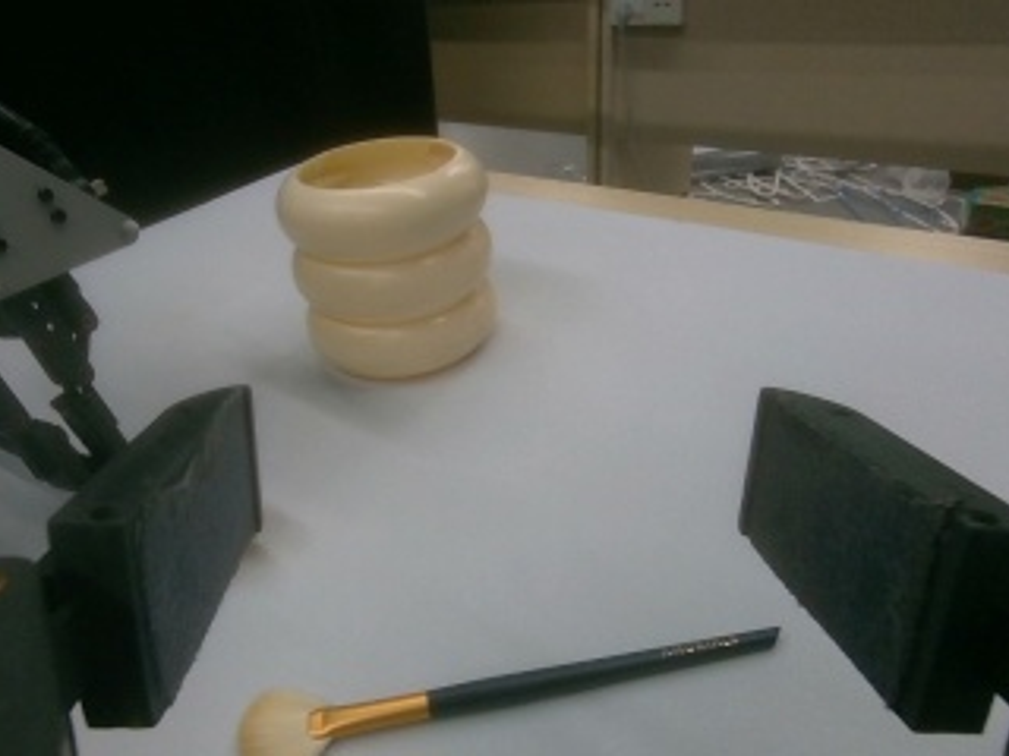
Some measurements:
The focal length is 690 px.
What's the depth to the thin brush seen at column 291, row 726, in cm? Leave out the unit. 19.7
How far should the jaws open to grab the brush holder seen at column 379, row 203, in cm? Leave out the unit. 9.5
